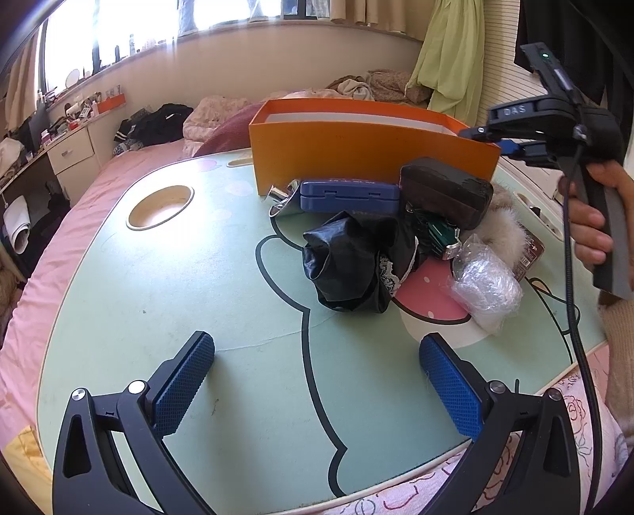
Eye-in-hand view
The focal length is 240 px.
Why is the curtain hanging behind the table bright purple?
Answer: The curtain hanging there is actually light green, not purple.
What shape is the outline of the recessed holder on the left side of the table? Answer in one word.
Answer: Oval
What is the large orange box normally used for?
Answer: It is normally used for holding or storing things.
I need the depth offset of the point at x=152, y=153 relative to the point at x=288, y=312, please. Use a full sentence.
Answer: The point at x=152, y=153 is more remote from the camera than the point at x=288, y=312 by 62.3 centimetres.
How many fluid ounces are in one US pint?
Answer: 16 fluid ounces
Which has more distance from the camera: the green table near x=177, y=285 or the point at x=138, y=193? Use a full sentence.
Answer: Out of the point at x=138, y=193 and the green table near x=177, y=285, the one further from the camera is the point at x=138, y=193.
